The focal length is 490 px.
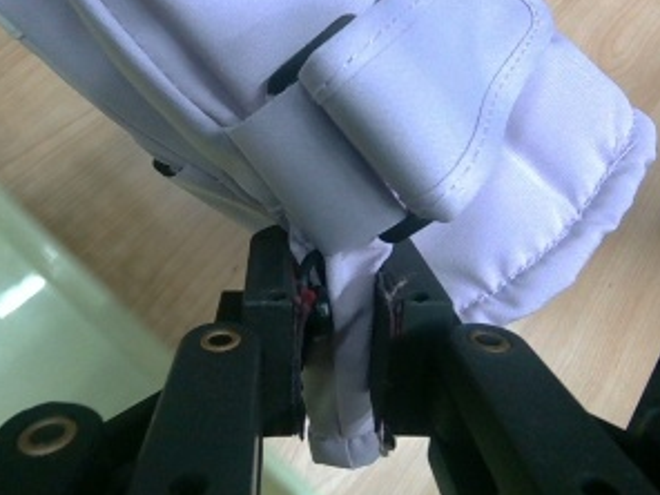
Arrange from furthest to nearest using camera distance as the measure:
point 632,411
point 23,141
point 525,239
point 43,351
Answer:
1. point 632,411
2. point 23,141
3. point 43,351
4. point 525,239

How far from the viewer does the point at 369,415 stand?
0.324 feet

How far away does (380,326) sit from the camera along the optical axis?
8.6cm

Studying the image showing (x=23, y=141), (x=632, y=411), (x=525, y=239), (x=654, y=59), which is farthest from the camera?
(x=654, y=59)

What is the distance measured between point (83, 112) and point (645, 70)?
15.46 inches

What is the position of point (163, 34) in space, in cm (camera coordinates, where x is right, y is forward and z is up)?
(-2.9, 8.1, 3.7)

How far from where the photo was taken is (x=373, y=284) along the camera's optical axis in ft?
0.301

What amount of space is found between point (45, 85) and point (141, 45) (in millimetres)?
214

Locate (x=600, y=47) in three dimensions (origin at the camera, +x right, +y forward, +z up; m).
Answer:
(0.198, 0.378, 0.147)

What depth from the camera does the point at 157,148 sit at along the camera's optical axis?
10.0 centimetres

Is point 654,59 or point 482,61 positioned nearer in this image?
point 482,61

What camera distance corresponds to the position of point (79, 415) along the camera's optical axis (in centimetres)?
5.8

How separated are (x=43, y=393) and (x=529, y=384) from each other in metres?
0.214

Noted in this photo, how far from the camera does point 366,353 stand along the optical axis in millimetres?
93

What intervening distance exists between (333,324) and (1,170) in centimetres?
22.4

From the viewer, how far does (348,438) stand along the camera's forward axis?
0.100 m

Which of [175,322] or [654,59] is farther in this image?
[654,59]

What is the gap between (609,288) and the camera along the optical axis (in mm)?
313

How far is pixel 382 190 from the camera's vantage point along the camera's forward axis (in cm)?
8.3

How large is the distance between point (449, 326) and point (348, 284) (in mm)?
20

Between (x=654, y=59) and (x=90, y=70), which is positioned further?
(x=654, y=59)

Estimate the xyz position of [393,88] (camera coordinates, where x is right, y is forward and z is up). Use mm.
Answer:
(10, 76, 25)

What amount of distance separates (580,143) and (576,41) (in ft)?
0.993
